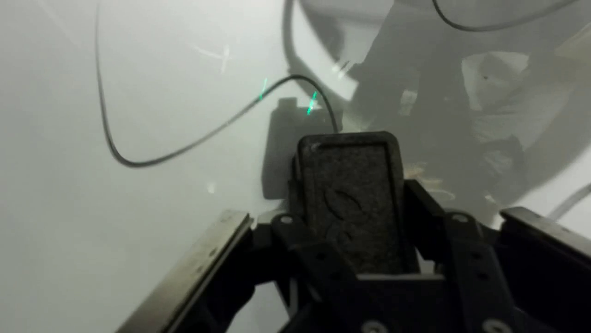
the depth at the point at [553, 251]? Use m. Number only. 0.106
From where this photo was taken, how far away is the point at [206, 250]? Use m. Number only. 0.102
At what distance from the camera does the point at [406, 283] appear? Use m. Number only. 0.094
Camera distance of the point at [387, 181]? Use m. Number only. 0.158
Compute the depth of the point at [402, 286] in camera coordinates. Use m. Number only. 0.092
Measure how far the point at [553, 251] and the point at [206, 250] are from each other. Use m. Number only. 0.108
Checking: how far is the point at [448, 237] from my camera right now? Use m. Number only. 0.111
